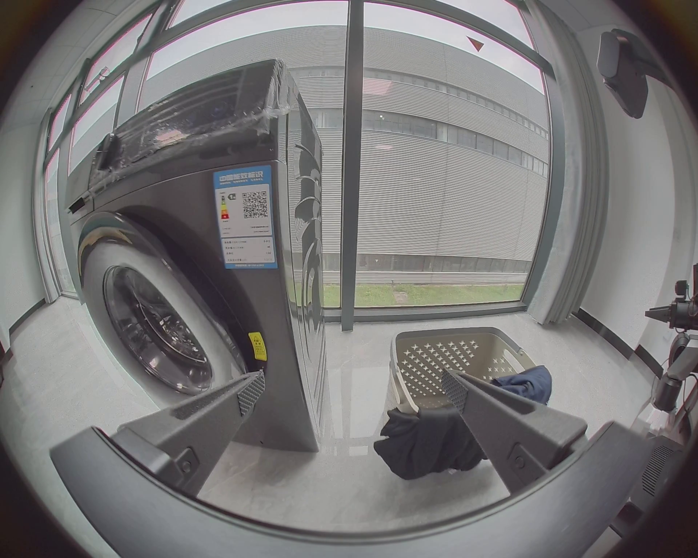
When point (419, 209) and point (202, 238) are compared by distance to the camera, the closer is point (202, 238).
When point (506, 331) and point (294, 439) are compared by distance to the camera, the closer is point (294, 439).
The distance of point (506, 331) from point (378, 320) is about 86.7 cm.
Point (335, 271) sits 102.9 cm from the camera.
The real-world distance between point (335, 271) and point (360, 263) is approximately 14.7 cm.
In this image, the depth of point (360, 263) is roughly 104.4 cm.
The image puts point (378, 320) at a depth of 110.6 cm.
